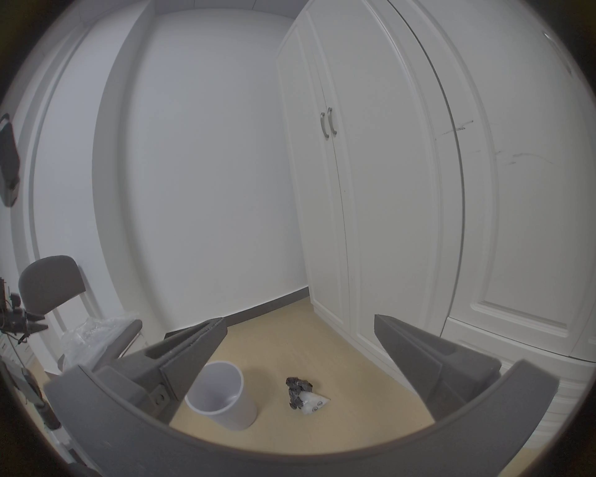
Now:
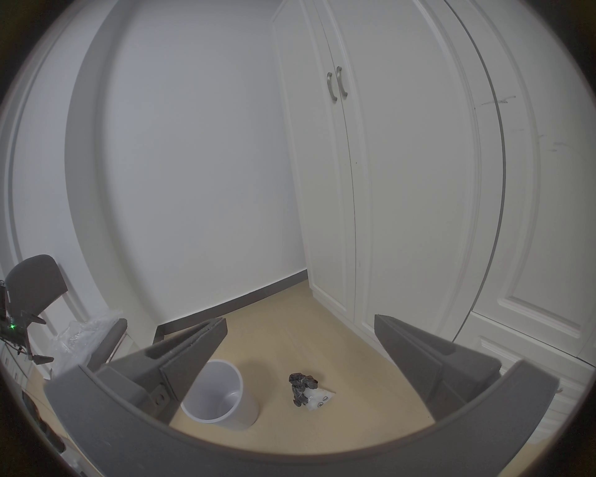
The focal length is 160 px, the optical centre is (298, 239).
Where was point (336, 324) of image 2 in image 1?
[334, 336]
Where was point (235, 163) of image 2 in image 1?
[244, 188]
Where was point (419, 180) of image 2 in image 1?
[394, 205]
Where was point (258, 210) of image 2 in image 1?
[264, 230]
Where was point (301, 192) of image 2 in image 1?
[302, 215]
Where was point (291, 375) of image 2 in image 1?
[288, 379]
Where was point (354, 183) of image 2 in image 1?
[344, 208]
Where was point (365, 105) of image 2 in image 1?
[350, 142]
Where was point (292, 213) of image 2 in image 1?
[296, 233]
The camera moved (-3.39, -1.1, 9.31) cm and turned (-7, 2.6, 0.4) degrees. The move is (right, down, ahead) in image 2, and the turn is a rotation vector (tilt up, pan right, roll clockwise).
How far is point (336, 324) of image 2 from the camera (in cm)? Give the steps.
Match in image 1: (334, 336)
Lens distortion: too large to triangulate
Estimated depth ≈ 82.1 cm
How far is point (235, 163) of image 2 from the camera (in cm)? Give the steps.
Match in image 1: (244, 188)
Lens distortion: too large to triangulate
Estimated depth ≈ 82.1 cm
